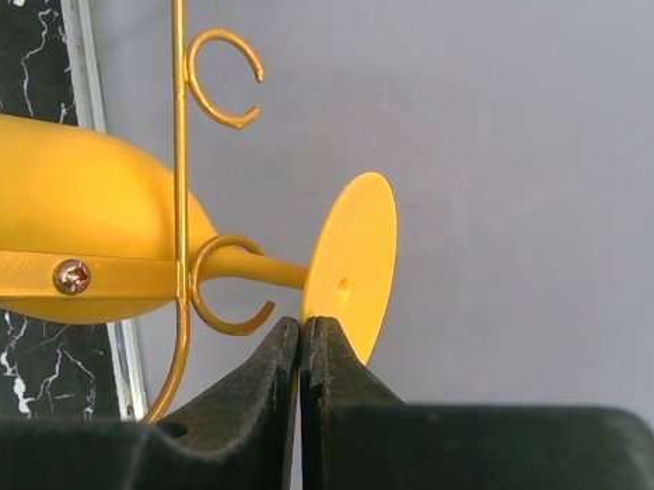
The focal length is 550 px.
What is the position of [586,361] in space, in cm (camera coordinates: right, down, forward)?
(13.1, 5.9, 27.5)

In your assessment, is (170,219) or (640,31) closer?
(170,219)

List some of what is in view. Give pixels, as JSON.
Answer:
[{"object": "yellow wine glass", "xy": [39, 216]}, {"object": "orange-gold wire wine glass rack", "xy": [179, 90]}]

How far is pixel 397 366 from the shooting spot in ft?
1.160

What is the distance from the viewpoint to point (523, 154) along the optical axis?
289mm

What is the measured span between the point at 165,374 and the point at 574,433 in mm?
539

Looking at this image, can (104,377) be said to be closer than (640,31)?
No

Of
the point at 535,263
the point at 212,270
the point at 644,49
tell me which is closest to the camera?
the point at 212,270

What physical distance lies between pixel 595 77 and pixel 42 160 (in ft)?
0.797

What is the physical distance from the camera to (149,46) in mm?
503

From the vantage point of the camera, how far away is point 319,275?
15.8 centimetres

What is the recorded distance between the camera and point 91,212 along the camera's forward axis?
6.97 inches

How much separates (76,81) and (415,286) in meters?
0.371

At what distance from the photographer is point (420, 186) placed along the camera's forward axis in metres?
0.331

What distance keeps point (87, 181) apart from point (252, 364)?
110mm

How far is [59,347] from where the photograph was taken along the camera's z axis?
466 millimetres

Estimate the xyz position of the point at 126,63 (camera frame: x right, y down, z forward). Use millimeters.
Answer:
(-189, -171, 526)

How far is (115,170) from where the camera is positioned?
7.45 inches
